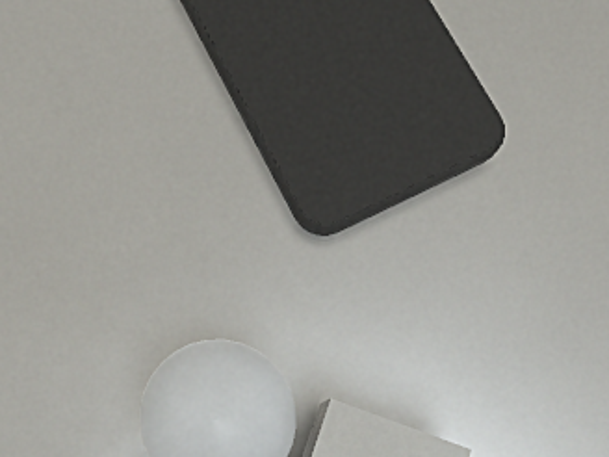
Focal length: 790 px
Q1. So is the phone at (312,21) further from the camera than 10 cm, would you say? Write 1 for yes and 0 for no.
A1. 1

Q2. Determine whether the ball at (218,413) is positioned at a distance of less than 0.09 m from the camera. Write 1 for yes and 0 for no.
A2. 0

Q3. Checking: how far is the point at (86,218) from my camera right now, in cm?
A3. 24.6 cm

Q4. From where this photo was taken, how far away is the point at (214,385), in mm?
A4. 194 mm

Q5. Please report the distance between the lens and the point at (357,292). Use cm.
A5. 24.6 cm

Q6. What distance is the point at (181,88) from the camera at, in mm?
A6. 259 mm

